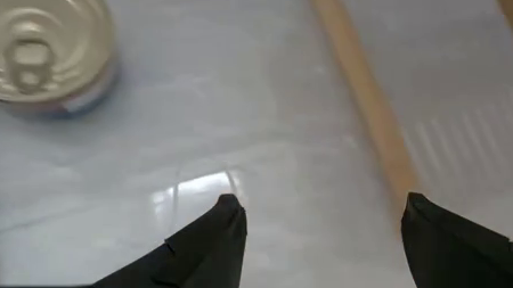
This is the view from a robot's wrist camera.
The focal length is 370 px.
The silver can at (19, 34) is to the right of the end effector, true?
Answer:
no
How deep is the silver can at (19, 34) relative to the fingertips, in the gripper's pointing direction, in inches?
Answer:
roughly 4.6 inches
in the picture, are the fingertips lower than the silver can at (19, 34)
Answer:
yes
